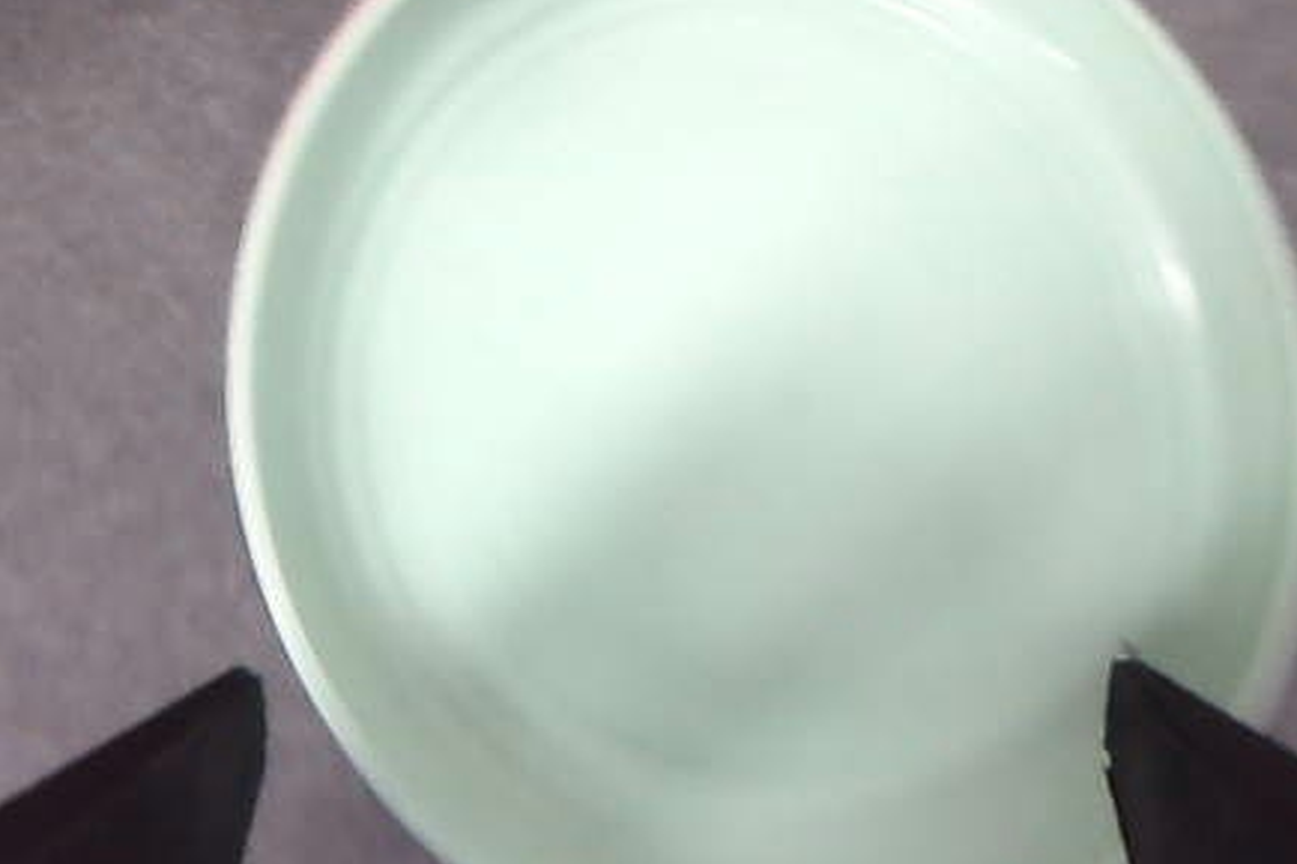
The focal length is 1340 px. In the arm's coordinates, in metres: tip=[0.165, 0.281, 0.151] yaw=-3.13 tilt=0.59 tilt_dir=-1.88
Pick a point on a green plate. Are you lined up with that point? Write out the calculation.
Green plate: at (781, 408)
Spot straight below the gripper: (544, 677)
Offset right in the picture ≈ 0.046 m
Offset up in the picture ≈ 0.051 m
Picture right, in the arm's axes = (cos(yaw), sin(yaw)) = (cos(-3.13), sin(-3.13)) = (-1.000, -0.012)
Picture up, in the arm's axes = (-sin(yaw), cos(yaw)) = (0.012, -1.000)
Move = offset right * picture right + offset up * picture up = 0.046 * (-1.000, -0.012) + 0.051 * (0.012, -1.000) = (-0.045, -0.052) m
Target = tip + move = (0.165, 0.281) + (-0.045, -0.052) = (0.120, 0.229) m
Distance to move = sqrt((-0.045)^2 + (-0.052)^2) = 0.069 m
Lined up (within 0.02 m)? 0.069 >= 0.02, so no
